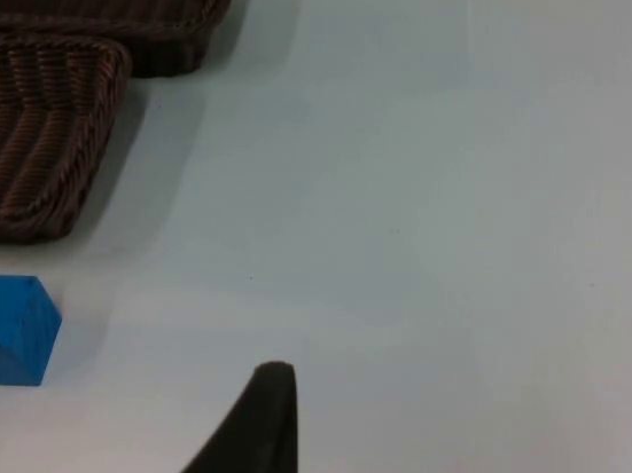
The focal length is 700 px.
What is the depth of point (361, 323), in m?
0.450
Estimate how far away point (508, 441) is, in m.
0.396
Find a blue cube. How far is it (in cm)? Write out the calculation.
Pixel: (1, 331)
Edges: (11, 276), (11, 385)
Size in the image = 385 - 276 = 109 px
Physical size ≈ 6.6 cm
Depth = focal length · physical size / size in the image = 700 · 6.6 / 109 = 42.4 cm
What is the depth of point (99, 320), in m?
0.460
